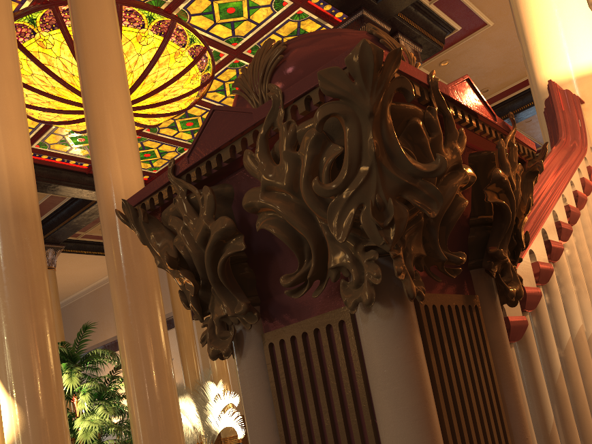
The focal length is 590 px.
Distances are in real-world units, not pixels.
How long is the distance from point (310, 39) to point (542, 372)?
0.89 meters

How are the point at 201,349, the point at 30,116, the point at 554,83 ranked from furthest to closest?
1. the point at 201,349
2. the point at 30,116
3. the point at 554,83

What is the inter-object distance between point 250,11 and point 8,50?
4463 millimetres

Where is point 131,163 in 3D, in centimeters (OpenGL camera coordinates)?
(-121, 41, -458)

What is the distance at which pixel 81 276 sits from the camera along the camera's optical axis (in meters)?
18.0

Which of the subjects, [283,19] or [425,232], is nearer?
[425,232]

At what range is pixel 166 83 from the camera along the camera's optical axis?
8.51m

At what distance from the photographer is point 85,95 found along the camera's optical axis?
186 inches

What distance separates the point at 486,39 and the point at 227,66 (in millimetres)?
4046

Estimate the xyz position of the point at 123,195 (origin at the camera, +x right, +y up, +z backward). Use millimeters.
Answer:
(-1239, 173, -4453)

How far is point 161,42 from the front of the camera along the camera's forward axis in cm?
800

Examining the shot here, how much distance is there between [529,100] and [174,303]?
781cm

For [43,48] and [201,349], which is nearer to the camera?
[43,48]

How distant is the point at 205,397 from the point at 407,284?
10.1 m

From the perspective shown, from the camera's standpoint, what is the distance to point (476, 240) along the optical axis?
0.86m

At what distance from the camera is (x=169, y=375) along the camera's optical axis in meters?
4.13

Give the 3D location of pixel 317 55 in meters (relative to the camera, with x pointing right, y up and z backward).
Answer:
(0.03, 0.21, -0.82)

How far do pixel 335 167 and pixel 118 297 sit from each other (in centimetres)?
383

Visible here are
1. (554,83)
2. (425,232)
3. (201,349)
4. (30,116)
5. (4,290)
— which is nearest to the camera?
(425,232)

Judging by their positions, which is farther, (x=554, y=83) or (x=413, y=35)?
(x=413, y=35)

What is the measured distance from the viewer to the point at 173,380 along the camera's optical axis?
416cm

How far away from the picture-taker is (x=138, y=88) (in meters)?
8.37

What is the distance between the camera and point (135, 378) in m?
4.04
